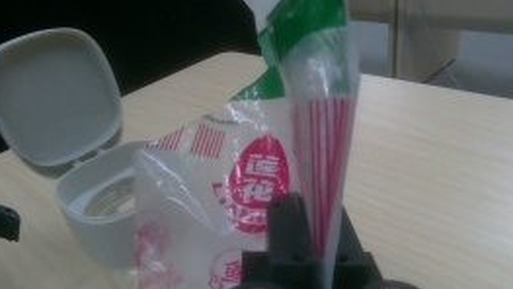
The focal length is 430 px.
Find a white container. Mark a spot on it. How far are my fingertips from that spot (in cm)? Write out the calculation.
Where the fingertips would meet: pixel (294, 222), depth ≈ 11.2 cm
White container: pixel (47, 84), depth ≈ 24.8 cm
Forward = object depth − fingertip depth = 24.8 − 11.2 = 13.6 cm
Right of the fingertips ≈ -13.4 cm
Down from the fingertips ≈ -7.3 cm
Straight-line distance = √(forward² + right² + down²) = √(13.6² + (-13.4)² + (-7.3)²) = 20.4 cm
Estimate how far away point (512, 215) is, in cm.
31.8
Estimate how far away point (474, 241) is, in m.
0.305
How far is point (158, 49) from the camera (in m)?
1.063
